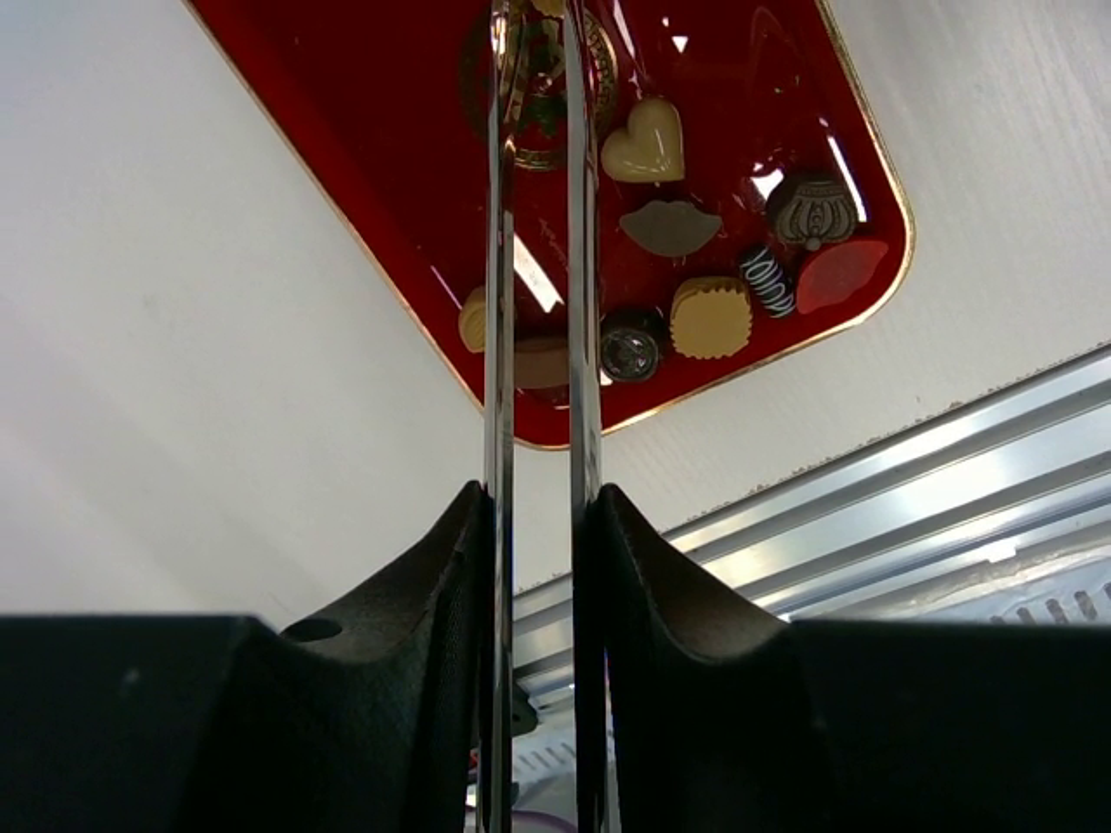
width of the cream heart? [cm] Answer: 2.4 cm
Work out how far the red tray is from the camera's viewpoint. [cm] Answer: 23.8 cm
